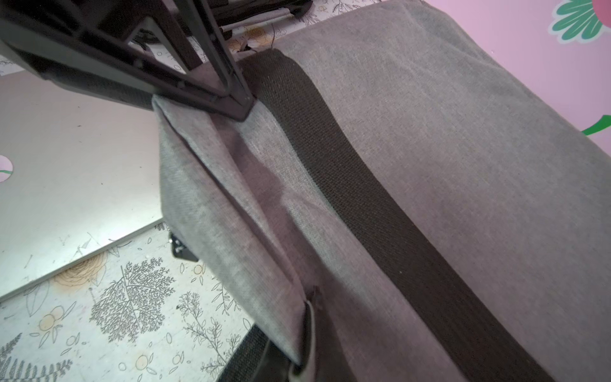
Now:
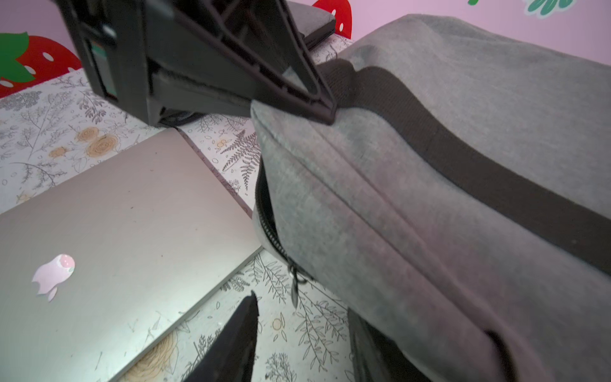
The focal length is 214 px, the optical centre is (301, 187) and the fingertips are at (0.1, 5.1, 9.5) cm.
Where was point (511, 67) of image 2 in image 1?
[473, 93]
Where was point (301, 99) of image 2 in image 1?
[203, 96]
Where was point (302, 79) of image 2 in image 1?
[216, 69]
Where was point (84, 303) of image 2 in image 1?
[19, 208]
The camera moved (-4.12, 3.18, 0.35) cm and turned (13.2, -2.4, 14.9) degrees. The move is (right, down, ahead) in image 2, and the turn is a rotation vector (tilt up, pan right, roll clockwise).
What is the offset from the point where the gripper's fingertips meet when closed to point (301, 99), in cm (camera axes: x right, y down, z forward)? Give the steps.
Same point in image 1: (203, 96)
Lens distortion: small
Without the rotation = (203, 96) rotated by (-13.2, 2.4, -14.9) degrees = (206, 175)
Disparity in x = 206 - 301 = -95 px
Pixels from centre = 206 - 301 = -95 px
Depth = (focal length × move right - pixels from centre × move ahead) / disparity = (214 × (-4.12) - (-95) × 0.35) / (-95) = (-881.68 - (-33.25)) / (-95) = -848.43 / (-95) = 8.9 cm
Right of the camera ≈ 0.0 cm
Down from the camera ≈ -3.4 cm
From the fingertips = (right, down, depth) - fingertips = (0.0, -3.4, 8.9) - (0.1, 5.1, 9.5) = (-0.1, -8.5, -0.6) cm
Between the fingers? no
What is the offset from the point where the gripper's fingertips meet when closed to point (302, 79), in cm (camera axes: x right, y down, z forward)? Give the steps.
Same point in image 1: (216, 69)
Lens distortion: small
Without the rotation = (216, 69) rotated by (-13.2, 2.4, -14.9) degrees = (214, 149)
Disparity in x = 214 - 302 = -88 px
Pixels from centre = 214 - 301 = -87 px
Depth = (focal length × move right - pixels from centre × move ahead) / disparity = (214 × (-4.12) - (-87) × 0.35) / (-88) = (-881.68 - (-30.45)) / (-88) = -851.23 / (-88) = 9.7 cm
Right of the camera ≈ 0.0 cm
Down from the camera ≈ -4.6 cm
From the fingertips = (right, down, depth) - fingertips = (0.0, -4.6, 9.7) - (0.1, 5.1, 9.5) = (-0.1, -9.7, 0.2) cm
Between the fingers? no
